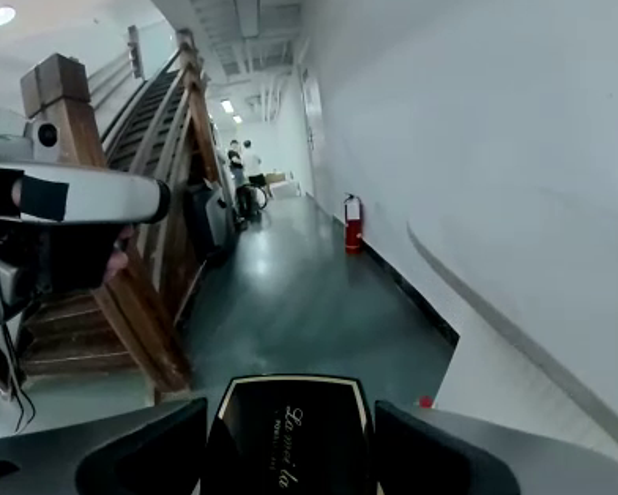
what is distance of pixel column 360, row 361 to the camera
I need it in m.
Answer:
0.94 m
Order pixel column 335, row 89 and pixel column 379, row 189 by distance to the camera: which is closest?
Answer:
pixel column 379, row 189
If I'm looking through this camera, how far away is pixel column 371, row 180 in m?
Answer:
1.64 m
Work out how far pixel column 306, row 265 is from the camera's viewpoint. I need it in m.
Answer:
1.86 m
